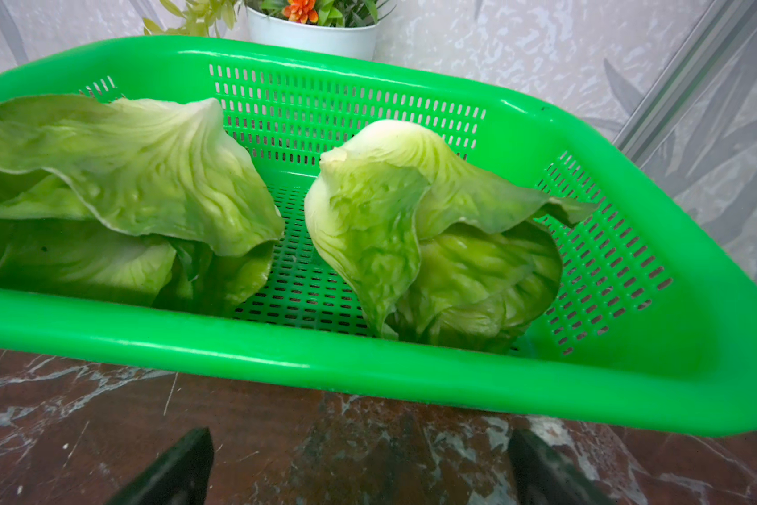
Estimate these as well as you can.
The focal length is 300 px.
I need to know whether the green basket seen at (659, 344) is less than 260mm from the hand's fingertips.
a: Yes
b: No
a
